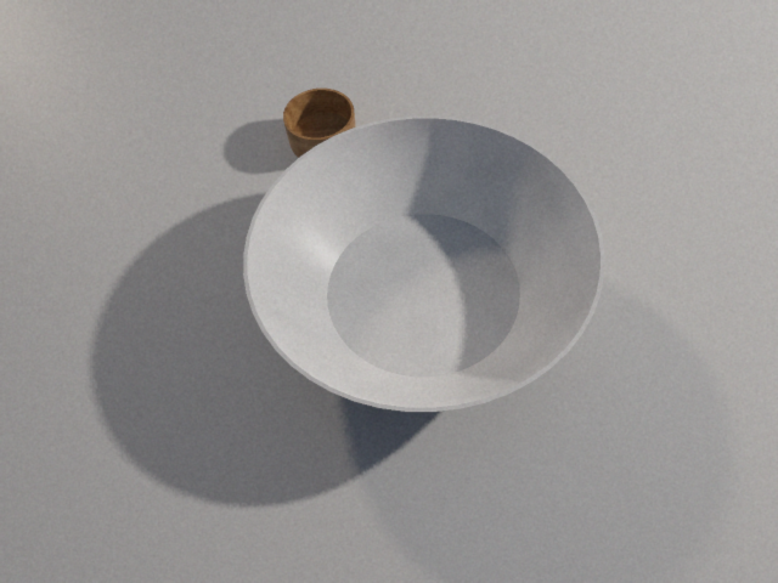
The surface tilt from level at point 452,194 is 44°.
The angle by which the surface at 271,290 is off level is 51°.
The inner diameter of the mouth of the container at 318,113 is 3.0 cm.
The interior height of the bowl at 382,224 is 3.1 cm.
